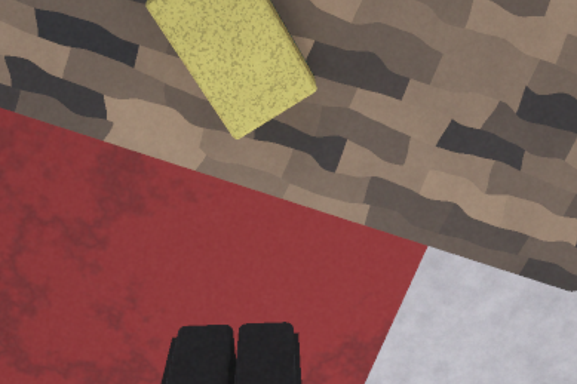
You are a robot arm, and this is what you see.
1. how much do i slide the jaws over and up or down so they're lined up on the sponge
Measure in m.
Jog 0.015 m to the left and 0.016 m up.
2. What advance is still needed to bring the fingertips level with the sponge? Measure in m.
Close to 0.262 m.
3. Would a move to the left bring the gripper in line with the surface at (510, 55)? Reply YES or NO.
NO
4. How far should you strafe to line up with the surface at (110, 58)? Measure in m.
Something like 0.092 m to the left.
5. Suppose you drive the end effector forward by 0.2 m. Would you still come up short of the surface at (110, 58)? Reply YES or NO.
YES
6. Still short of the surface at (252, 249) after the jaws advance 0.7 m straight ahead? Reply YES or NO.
NO
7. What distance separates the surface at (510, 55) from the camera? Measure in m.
0.377 m, roughly.
